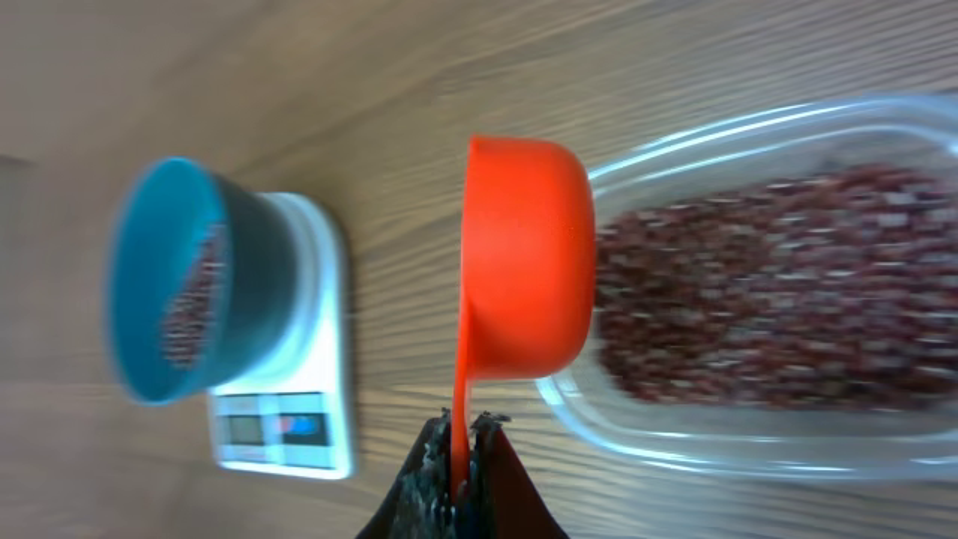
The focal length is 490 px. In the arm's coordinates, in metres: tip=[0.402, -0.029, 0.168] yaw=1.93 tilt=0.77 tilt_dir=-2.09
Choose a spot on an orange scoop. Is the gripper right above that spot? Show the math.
Orange scoop: at (527, 282)
Where the gripper would land: (648, 381)
Error right in the picture ≈ 0.008 m (measured parallel to the ground, though from here the point appears left of the landing spot)
Error up in the picture ≈ 0.033 m
Picture right, in the arm's axes = (cos(yaw), sin(yaw)) = (cos(1.93), sin(1.93)) = (-0.352, 0.936)
Picture up, in the arm's axes = (-sin(yaw), cos(yaw)) = (-0.936, -0.352)
Move = error right × picture right + error up × picture up = 0.008 × (-0.352, 0.936) + 0.033 × (-0.936, -0.352) = (-0.034, -0.004) m
Goal = tip + move = (0.402, -0.029) + (-0.034, -0.004) = (0.368, -0.033) m
Length of the move = √((-0.034)² + (-0.004)²) = 0.034 m
Lined up (within 0.02 m)? 0.034 ≥ 0.02, so no
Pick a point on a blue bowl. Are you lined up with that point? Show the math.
Blue bowl: at (184, 201)
Where the gripper would land: (648, 381)
Error right in the picture ≈ -0.335 m
Error up in the picture ≈ 0.123 m
Picture right, in the arm's axes = (cos(yaw), sin(yaw)) = (cos(1.93), sin(1.93)) = (-0.352, 0.936)
Picture up, in the arm's axes = (-sin(yaw), cos(yaw)) = (-0.936, -0.352)
Move = error right × picture right + error up × picture up = -0.335 × (-0.352, 0.936) + 0.123 × (-0.936, -0.352) = (0.003, -0.357) m
Goal = tip + move = (0.402, -0.029) + (0.003, -0.357) = (0.405, -0.386) m
Length of the move = √(0.003² + (-0.357)²) = 0.357 m
Lined up (within 0.02 m)? 0.357 ≥ 0.02, so no
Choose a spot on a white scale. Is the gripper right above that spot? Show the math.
White scale: at (280, 416)
Where the gripper would land: (648, 381)
Error right in the picture ≈ -0.278 m
Error up in the picture ≈ -0.043 m
Picture right, in the arm's axes = (cos(yaw), sin(yaw)) = (cos(1.93), sin(1.93)) = (-0.352, 0.936)
Picture up, in the arm's axes = (-sin(yaw), cos(yaw)) = (-0.936, -0.352)
Move = error right × picture right + error up × picture up = -0.278 × (-0.352, 0.936) + (-0.043) × (-0.936, -0.352) = (0.138, -0.245) m
Goal = tip + move = (0.402, -0.029) + (0.138, -0.245) = (0.540, -0.274) m
Length of the move = √(0.138² + (-0.245)²) = 0.281 m
Lined up (within 0.02 m)? 0.281 ≥ 0.02, so no
